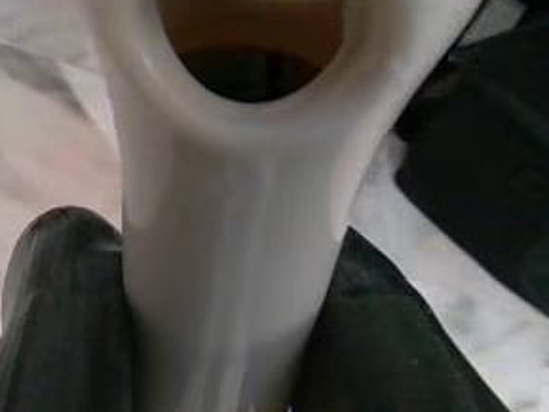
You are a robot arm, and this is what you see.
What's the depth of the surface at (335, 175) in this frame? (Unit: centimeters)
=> about 6.6 cm
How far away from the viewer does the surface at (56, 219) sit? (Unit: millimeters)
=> about 89 mm
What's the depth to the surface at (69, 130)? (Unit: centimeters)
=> about 109.6 cm
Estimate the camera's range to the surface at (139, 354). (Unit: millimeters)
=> about 81 mm
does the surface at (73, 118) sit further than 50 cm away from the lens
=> yes
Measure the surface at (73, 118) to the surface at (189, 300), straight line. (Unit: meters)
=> about 1.089 m
